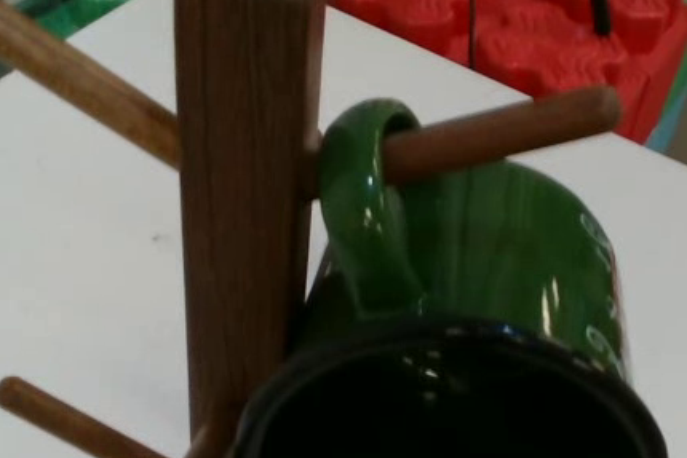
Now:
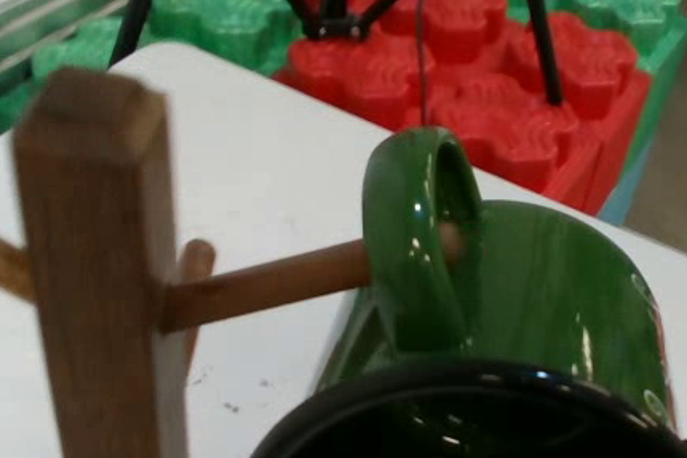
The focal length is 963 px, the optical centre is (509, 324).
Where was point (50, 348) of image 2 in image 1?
[191, 211]
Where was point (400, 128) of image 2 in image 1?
[445, 55]
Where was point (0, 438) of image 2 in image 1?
[61, 348]
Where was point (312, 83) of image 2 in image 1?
[355, 8]
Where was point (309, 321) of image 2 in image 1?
hidden
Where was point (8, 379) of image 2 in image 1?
[67, 291]
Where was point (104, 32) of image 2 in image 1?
out of view
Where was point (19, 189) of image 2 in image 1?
[182, 27]
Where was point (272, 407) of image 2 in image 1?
hidden
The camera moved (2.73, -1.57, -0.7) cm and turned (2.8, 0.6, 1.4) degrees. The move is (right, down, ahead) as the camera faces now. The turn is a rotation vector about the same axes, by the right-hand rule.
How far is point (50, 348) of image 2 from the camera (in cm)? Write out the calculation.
Same point in image 1: (191, 211)
Lens distortion: small
Without the rotation = (191, 211) rotated by (-2.8, -0.6, -1.4) degrees = (179, 266)
Disparity in x = 179 − 50 = 129 px
Pixels from centre = 179 − 509 = -330 px
Depth = (focal length × move right − pixels from centre × move ahead) / disparity = (963 × 2.73 − (-330) × (-0.7)) / 129 = (2628.99 − 231) / 129 = 2397.99 / 129 = 18.6 cm
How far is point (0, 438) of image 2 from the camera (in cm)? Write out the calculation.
Same point in image 1: (61, 348)
Lens distortion: too large to triangulate
Estimated depth ≈ 48.6 cm
